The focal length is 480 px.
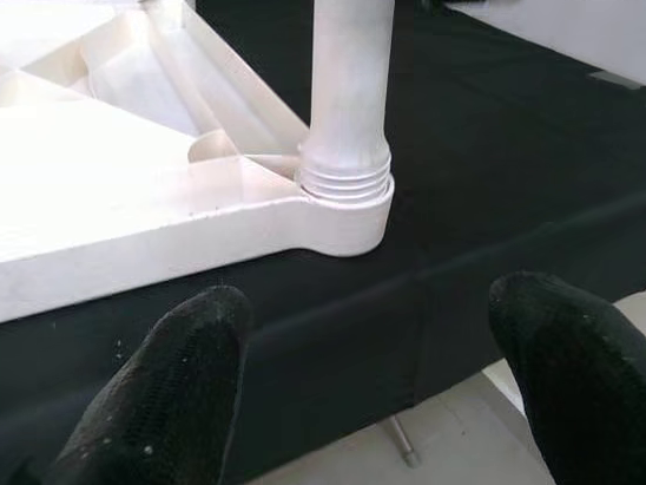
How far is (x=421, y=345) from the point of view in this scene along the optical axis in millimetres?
272

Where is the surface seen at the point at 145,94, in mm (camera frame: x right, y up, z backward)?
(-144, 120, -399)

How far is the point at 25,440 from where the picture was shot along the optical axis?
190mm

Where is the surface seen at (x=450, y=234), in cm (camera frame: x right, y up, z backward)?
(7.7, 0.5, -28.7)

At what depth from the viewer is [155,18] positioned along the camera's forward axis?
1.666 ft

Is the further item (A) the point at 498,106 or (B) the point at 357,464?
(B) the point at 357,464

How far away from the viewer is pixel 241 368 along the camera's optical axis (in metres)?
0.09

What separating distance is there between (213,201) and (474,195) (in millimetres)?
174

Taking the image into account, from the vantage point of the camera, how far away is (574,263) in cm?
32.1

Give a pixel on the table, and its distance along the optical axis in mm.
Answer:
(338,202), 240 mm

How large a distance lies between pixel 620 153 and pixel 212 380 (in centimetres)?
42.7

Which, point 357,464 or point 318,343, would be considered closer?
point 318,343

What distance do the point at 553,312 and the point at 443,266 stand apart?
7.41 inches

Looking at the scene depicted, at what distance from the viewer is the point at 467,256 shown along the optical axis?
0.27 m

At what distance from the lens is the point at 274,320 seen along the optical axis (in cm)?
22.3

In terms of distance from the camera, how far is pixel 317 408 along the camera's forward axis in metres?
0.25

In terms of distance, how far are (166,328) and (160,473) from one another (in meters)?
0.02

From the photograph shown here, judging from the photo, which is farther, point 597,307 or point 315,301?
point 315,301
